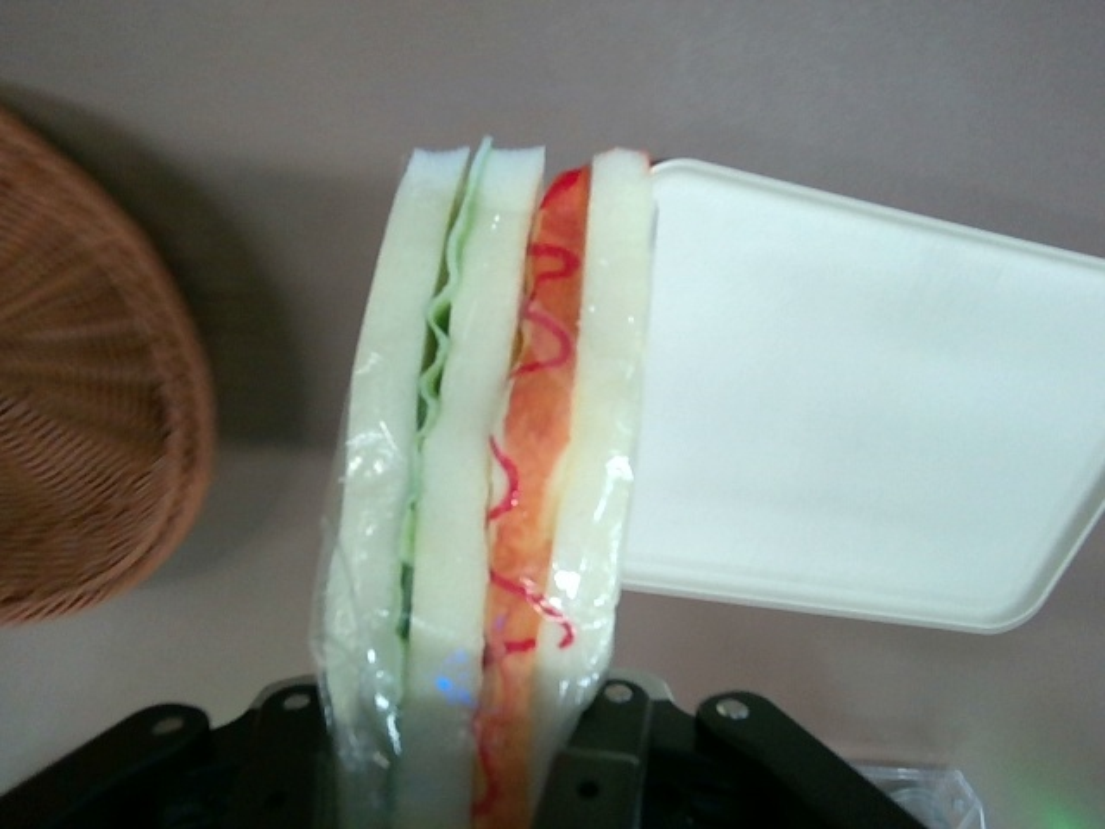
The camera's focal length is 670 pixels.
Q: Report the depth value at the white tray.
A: ~41.0 centimetres
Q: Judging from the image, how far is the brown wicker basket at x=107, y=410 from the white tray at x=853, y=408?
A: ~43.1 centimetres
